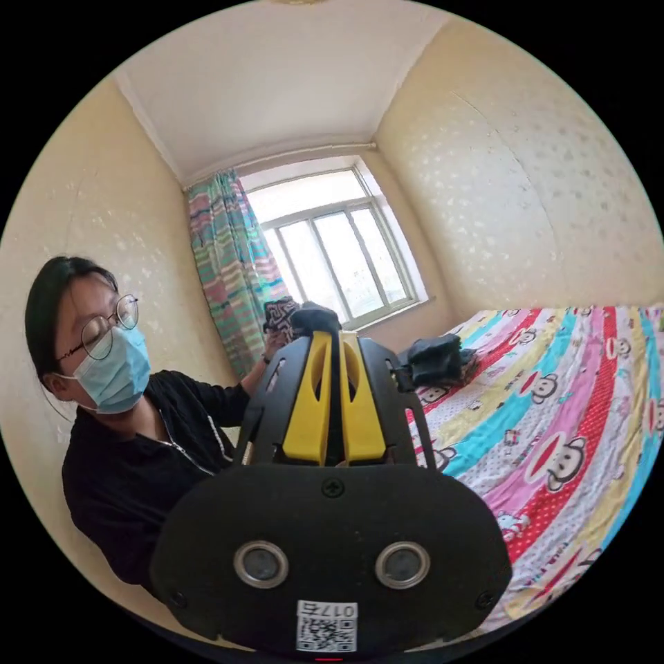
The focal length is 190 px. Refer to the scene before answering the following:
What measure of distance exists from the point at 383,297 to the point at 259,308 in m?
1.291

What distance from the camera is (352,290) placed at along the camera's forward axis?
1975 millimetres

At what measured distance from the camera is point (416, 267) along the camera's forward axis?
73.90 inches

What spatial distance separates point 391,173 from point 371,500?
2760 millimetres

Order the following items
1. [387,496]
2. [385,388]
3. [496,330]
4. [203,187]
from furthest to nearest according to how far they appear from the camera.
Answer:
[203,187]
[496,330]
[385,388]
[387,496]

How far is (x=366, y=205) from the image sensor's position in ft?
6.432

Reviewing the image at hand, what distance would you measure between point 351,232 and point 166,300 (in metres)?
1.860

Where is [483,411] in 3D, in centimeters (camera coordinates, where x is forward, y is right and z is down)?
(55.4, 56.5, 26.4)

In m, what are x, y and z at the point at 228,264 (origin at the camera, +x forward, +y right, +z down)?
(1.367, -0.825, -0.602)

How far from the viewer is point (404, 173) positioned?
1606mm

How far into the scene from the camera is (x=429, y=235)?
1793 mm

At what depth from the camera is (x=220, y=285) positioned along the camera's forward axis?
148.2 centimetres

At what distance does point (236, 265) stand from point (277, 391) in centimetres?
160.3

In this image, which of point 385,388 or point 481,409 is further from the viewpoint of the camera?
point 481,409

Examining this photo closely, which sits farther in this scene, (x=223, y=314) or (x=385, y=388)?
(x=223, y=314)

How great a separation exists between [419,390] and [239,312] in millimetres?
1322

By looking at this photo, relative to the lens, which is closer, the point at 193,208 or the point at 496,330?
the point at 496,330

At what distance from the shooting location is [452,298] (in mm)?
1879

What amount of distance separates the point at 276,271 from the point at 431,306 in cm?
159.7

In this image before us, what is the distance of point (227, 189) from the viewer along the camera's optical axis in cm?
137.3

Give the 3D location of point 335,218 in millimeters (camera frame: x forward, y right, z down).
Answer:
(1912, 46, -1335)

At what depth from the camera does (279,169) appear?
5.399 feet

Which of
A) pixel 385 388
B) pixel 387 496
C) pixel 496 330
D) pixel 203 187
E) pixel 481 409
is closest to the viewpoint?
pixel 387 496
